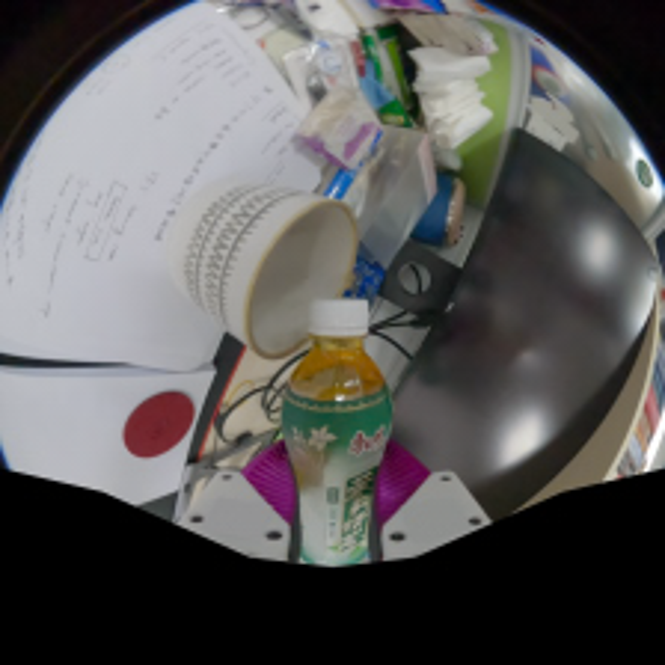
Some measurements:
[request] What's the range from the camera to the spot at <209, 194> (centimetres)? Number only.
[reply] 11.3
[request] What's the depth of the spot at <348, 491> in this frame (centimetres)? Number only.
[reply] 10.8
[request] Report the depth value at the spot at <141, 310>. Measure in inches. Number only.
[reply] 5.1
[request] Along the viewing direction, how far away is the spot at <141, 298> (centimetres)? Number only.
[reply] 12.6
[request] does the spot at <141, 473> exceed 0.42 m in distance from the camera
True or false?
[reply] false
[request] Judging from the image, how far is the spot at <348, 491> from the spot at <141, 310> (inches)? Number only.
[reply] 6.2
